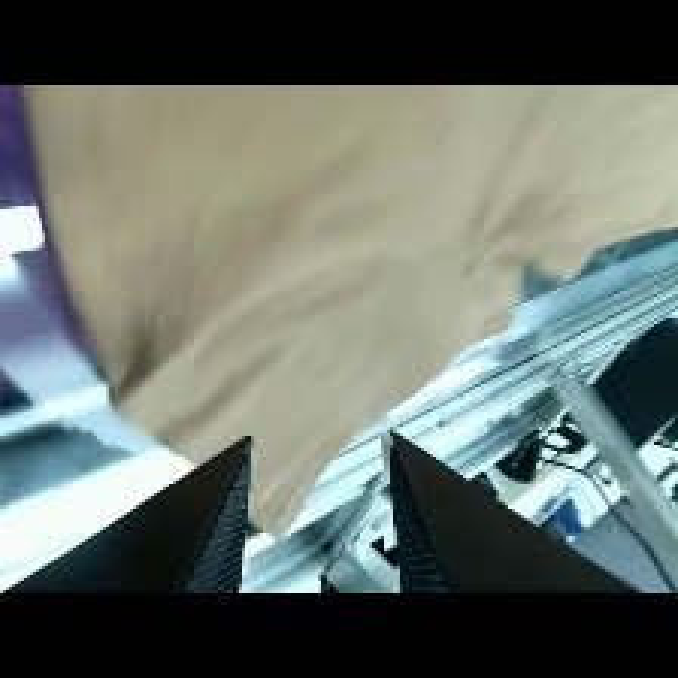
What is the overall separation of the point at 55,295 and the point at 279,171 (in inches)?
2.91

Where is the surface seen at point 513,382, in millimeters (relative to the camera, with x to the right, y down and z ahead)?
(143, 23, 530)

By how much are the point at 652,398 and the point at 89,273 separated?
0.592m

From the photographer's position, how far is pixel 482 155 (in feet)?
0.944

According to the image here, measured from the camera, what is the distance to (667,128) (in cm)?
39.4

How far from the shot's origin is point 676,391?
64.5 centimetres

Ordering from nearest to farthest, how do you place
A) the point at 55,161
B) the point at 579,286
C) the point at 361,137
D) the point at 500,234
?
the point at 55,161 → the point at 361,137 → the point at 500,234 → the point at 579,286

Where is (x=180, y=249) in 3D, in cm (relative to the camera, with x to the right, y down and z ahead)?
(-4.0, -3.0, 21.4)

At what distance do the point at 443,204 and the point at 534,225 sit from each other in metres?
0.098

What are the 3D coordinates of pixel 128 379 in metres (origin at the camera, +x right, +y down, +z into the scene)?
(-0.063, 0.010, 0.245)

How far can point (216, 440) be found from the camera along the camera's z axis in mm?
300

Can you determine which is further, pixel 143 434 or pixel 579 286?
pixel 579 286

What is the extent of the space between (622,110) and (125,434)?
266 mm

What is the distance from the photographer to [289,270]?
0.258 meters

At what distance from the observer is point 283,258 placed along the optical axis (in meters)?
0.250

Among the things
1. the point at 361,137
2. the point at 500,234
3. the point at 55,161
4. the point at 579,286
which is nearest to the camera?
the point at 55,161

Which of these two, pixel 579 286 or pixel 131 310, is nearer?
pixel 131 310

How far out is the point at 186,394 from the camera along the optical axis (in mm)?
271

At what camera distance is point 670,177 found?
45.2 cm

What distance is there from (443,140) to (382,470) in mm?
231

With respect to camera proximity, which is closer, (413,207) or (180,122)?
(180,122)

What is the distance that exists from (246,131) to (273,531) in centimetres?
22.8

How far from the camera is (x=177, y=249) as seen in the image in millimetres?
213
